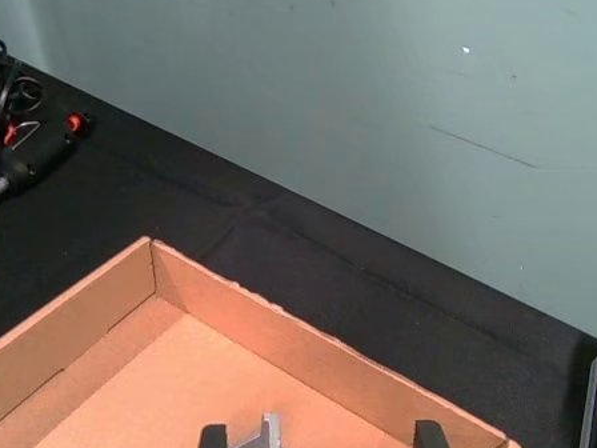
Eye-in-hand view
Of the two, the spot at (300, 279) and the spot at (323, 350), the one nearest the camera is the spot at (323, 350).
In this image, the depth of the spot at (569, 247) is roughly 23.0 inches.
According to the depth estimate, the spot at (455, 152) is 23.7 inches from the camera.
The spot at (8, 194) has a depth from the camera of 13.5 inches.
